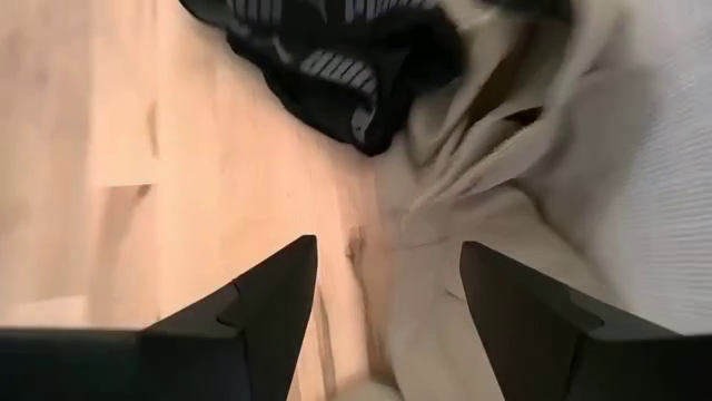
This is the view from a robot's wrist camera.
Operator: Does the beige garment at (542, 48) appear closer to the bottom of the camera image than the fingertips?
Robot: no
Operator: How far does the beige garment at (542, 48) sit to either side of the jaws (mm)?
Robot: 111 millimetres to the right
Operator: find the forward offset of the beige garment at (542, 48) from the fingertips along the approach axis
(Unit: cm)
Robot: 15.7 centimetres
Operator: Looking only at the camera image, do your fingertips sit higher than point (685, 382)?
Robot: yes
